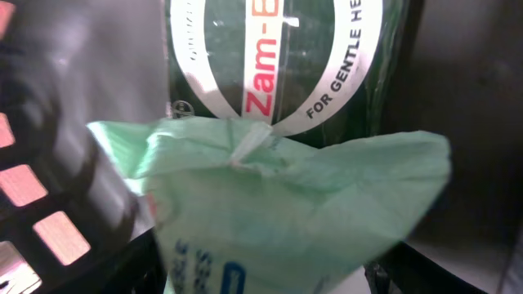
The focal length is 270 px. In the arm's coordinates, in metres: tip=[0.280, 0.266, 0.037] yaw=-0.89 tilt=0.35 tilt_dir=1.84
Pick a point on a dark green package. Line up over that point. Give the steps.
Dark green package: at (278, 65)
Going straight down, the gripper lands at: (275, 215)
Error right in the picture ≈ 0.006 m
Error up in the picture ≈ 0.060 m
Picture right, in the arm's axes = (cos(yaw), sin(yaw)) = (cos(-0.89), sin(-0.89)) = (0.629, -0.777)
Picture up, in the arm's axes = (-sin(yaw), cos(yaw)) = (0.777, 0.629)
Move = error right · picture right + error up · picture up = 0.006 · (0.629, -0.777) + 0.060 · (0.777, 0.629) = (0.050, 0.033) m
New position = tip + move = (0.280, 0.266) + (0.050, 0.033) = (0.330, 0.299) m
Distance to move = √(0.050² + 0.033²) = 0.060 m
Lined up before moving (within 0.02 m)? 0.060 ≥ 0.02, so no
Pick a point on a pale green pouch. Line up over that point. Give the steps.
Pale green pouch: at (294, 205)
Going straight down, the gripper lands at: (275, 215)
Error right in the picture ≈ 0.018 m
Error up in the picture ≈ 0.035 m
Picture right, in the arm's axes = (cos(yaw), sin(yaw)) = (cos(-0.89), sin(-0.89)) = (0.629, -0.777)
Picture up, in the arm's axes = (-sin(yaw), cos(yaw)) = (0.777, 0.629)
Move = error right · picture right + error up · picture up = 0.018 · (0.629, -0.777) + 0.035 · (0.777, 0.629) = (0.039, 0.008) m
New position = tip + move = (0.280, 0.266) + (0.039, 0.008) = (0.319, 0.274) m
Distance to move = √(0.039² + 0.008²) = 0.040 m
Lined up before moving (within 0.02 m)? 0.040 ≥ 0.02, so no
